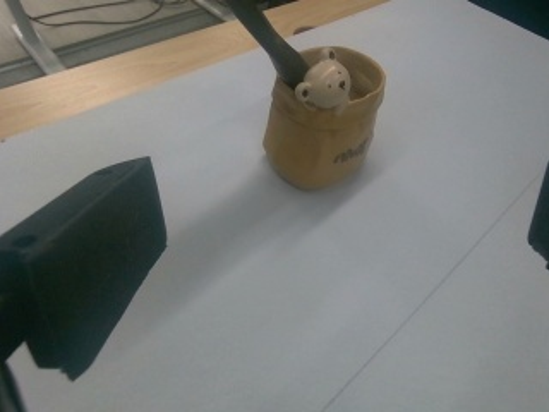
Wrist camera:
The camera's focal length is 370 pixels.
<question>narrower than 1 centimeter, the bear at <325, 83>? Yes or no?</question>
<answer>no</answer>
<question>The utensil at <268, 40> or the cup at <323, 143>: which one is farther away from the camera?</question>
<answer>the cup</answer>
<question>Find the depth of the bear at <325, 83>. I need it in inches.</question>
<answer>8.3 inches</answer>
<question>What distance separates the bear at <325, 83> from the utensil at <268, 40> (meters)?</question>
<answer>0.038 meters</answer>
